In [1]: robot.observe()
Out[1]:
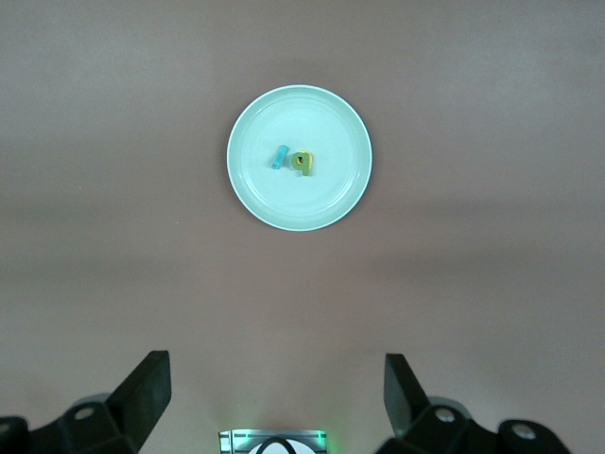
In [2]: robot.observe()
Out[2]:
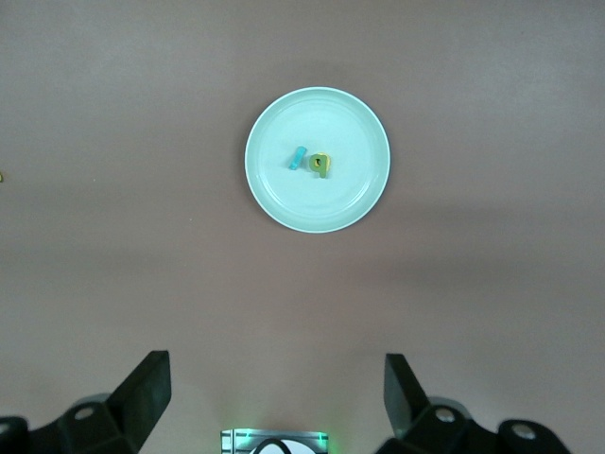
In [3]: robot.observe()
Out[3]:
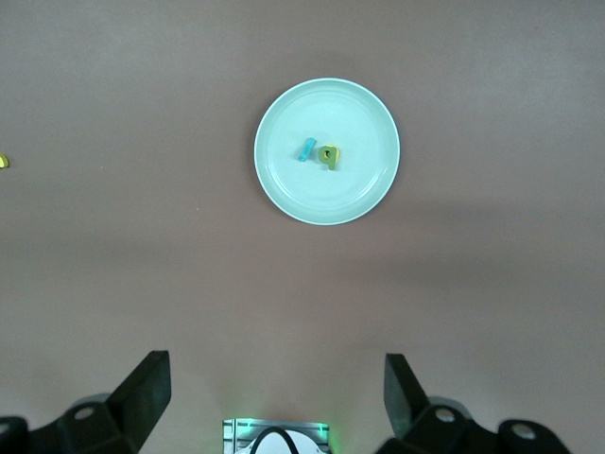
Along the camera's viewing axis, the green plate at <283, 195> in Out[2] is twenty-one inches out.
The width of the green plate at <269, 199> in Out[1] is eight inches.
